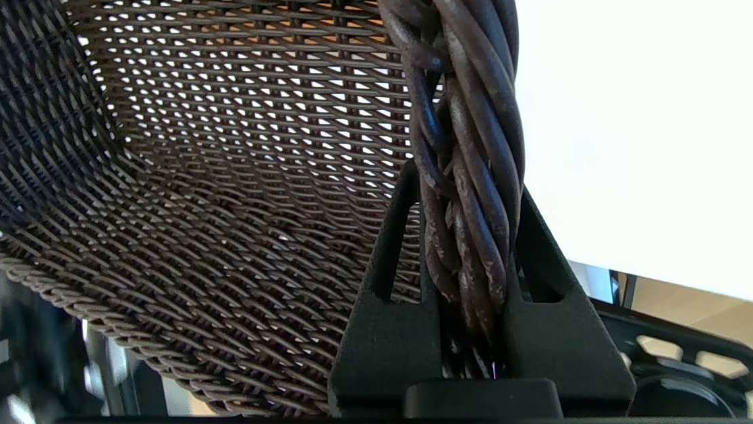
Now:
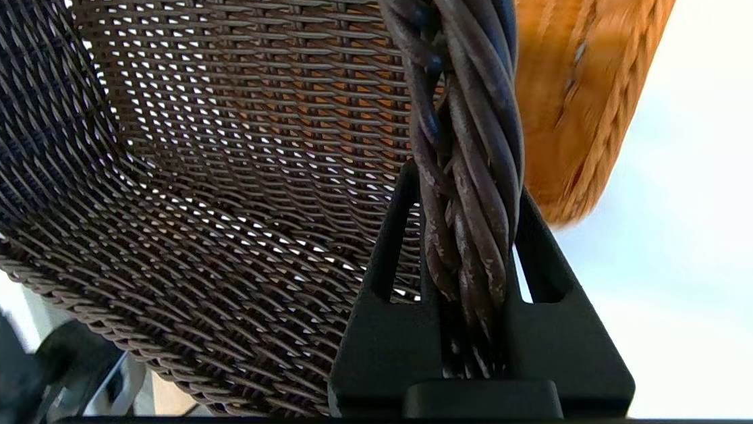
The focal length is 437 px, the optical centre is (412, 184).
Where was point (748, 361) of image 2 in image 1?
[632, 182]
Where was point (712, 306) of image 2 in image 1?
[596, 142]
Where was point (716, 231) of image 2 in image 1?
[585, 79]
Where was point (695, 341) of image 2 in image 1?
[591, 177]
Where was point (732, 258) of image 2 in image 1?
[601, 98]
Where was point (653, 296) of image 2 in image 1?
[552, 146]
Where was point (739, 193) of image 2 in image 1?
[594, 43]
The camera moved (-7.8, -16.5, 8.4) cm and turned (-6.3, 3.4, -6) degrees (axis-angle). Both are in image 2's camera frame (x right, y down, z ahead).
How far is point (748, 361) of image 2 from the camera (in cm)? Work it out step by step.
Match in image 1: (632, 182)
Lens distortion: small
Without the rotation = (632, 182) rotated by (6.3, -3.4, 6) degrees = (603, 156)
Disparity in y = 156 − 361 = -205 px
Pixels from centre = 156 − 184 = -28 px
Depth = (focal length × move down − pixels from centre × move ahead) ÷ disparity = (437 × (-16.5) − (-28) × 8.4) ÷ (-205) = (-7210.5 − (-235.2)) ÷ (-205) = -6975.3 ÷ (-205) = 34.0 cm
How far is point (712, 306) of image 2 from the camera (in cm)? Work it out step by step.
Match in image 1: (596, 142)
Lens distortion: small
Without the rotation = (596, 142) rotated by (6.3, -3.4, 6) degrees = (574, 113)
Disparity in y = 113 − 306 = -193 px
Pixels from centre = 113 − 184 = -71 px
Depth = (focal length × move down − pixels from centre × move ahead) ÷ disparity = (437 × (-16.5) − (-71) × 8.4) ÷ (-193) = (-7210.5 − (-596.4)) ÷ (-193) = -6614.1 ÷ (-193) = 34.3 cm
